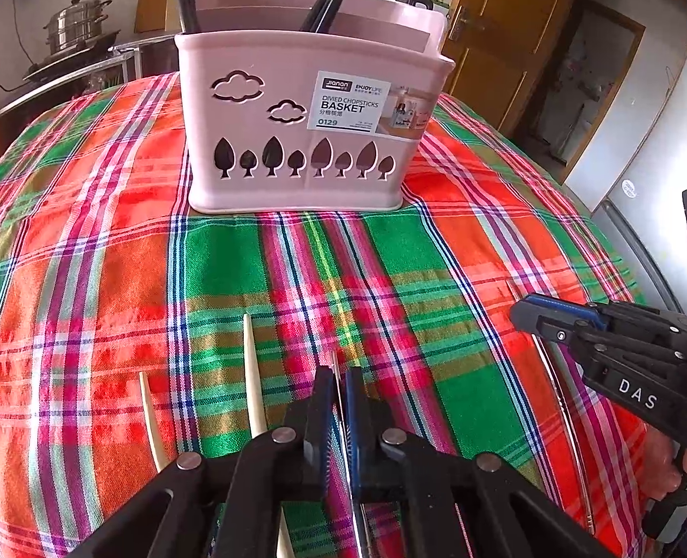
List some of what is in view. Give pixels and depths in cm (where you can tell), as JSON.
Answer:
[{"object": "white fridge", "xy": [667, 122]}, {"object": "steel pot", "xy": [77, 29]}, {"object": "pink divided basket", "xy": [305, 122], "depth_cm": 14.6}, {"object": "thin metal chopstick", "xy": [336, 366]}, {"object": "plaid tablecloth", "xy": [97, 247], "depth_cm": 13.6}, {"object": "wooden door", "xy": [499, 23]}]

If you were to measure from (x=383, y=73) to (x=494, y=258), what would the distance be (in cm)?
14.2

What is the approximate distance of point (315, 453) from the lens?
0.069m

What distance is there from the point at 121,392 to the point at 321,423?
0.091m

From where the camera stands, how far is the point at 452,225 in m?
0.209

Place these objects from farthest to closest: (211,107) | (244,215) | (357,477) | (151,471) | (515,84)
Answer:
(515,84) → (244,215) → (211,107) → (151,471) → (357,477)

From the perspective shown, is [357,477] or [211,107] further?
[211,107]

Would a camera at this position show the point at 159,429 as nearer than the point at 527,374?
Yes

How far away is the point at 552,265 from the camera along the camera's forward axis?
8.34 inches

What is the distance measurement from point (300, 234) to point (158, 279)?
8.2 cm

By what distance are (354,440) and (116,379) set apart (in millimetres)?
106

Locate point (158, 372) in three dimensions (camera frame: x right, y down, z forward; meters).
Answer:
(-0.080, 0.039, 0.109)

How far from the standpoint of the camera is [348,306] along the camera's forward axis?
0.488 ft

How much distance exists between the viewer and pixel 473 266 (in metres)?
0.188

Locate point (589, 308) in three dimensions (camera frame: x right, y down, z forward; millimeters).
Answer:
(148, 15, 139)

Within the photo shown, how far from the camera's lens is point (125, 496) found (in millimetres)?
73

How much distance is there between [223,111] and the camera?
0.130 meters

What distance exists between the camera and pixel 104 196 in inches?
6.28
